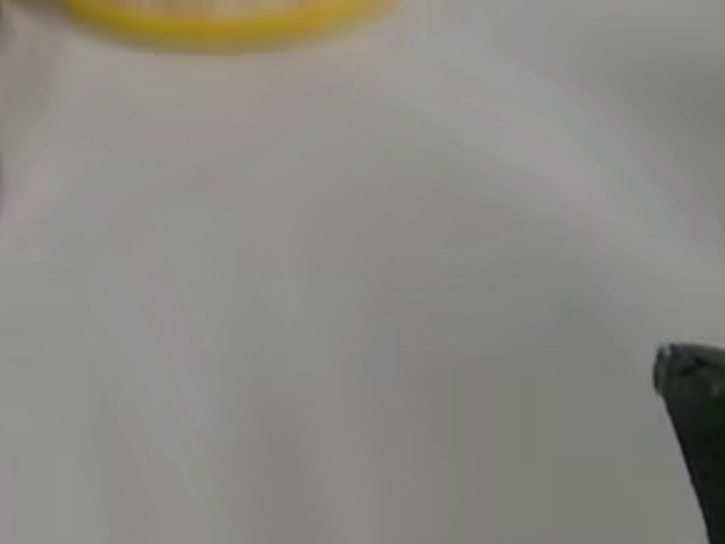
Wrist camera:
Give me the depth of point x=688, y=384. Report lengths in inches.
4.0 in
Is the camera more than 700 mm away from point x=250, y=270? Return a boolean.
false
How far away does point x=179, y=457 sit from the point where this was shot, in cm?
23.3 cm
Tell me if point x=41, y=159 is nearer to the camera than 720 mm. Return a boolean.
true
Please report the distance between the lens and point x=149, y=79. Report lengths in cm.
38.7 cm
